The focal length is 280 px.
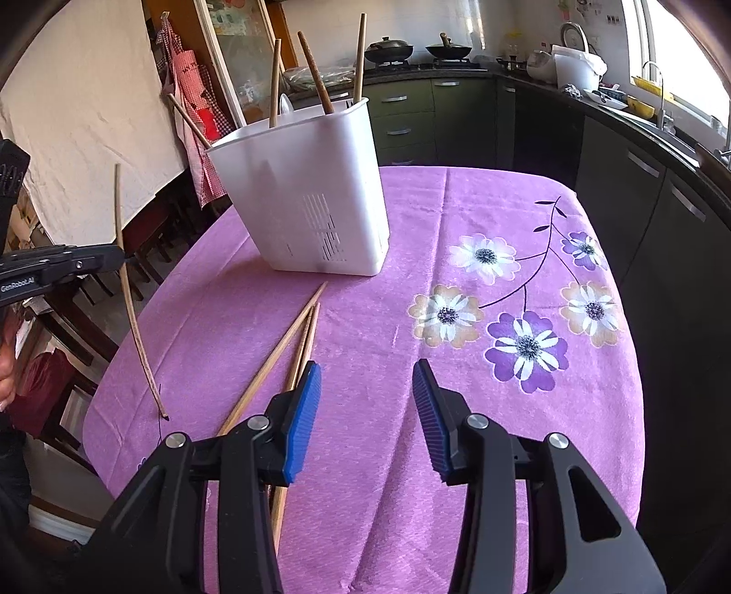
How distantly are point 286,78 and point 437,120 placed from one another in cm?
97.9

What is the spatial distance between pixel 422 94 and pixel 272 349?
1690 mm

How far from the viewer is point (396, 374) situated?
203 mm

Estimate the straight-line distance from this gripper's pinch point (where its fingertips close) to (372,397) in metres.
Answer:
0.074

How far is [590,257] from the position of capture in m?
0.230

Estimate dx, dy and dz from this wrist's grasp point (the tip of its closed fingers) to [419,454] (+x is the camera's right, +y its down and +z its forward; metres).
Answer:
(0.035, 0.063, 0.032)

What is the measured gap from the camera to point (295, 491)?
0.515ft

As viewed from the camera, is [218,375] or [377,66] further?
[377,66]

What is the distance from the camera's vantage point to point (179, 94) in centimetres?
77.3

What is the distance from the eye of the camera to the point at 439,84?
1227mm

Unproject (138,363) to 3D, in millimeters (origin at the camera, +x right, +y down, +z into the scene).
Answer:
(-283, 77, 265)

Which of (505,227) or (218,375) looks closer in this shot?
(218,375)

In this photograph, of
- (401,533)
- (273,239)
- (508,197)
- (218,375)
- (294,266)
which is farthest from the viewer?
(508,197)

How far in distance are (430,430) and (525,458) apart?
33 millimetres

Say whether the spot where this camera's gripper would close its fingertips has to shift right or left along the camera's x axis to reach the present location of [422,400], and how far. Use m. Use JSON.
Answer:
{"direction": "right", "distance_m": 0.021}

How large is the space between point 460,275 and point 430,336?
74 mm

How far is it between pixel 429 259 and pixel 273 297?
0.165 metres

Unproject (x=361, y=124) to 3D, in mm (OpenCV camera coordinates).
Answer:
(-1, -128, 175)

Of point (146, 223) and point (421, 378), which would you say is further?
point (146, 223)

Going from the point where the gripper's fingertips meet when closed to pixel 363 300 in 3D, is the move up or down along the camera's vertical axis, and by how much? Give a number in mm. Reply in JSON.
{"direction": "up", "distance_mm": 38}

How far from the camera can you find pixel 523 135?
3.526 feet

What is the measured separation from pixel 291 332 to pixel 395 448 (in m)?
0.135

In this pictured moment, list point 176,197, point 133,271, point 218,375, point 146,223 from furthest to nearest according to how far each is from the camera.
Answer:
point 133,271
point 176,197
point 146,223
point 218,375

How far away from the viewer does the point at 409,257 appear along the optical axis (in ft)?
0.924

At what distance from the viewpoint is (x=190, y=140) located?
3.023 feet

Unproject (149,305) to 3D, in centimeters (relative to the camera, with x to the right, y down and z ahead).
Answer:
(-32.2, 0.6, 33.6)

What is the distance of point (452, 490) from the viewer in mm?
141
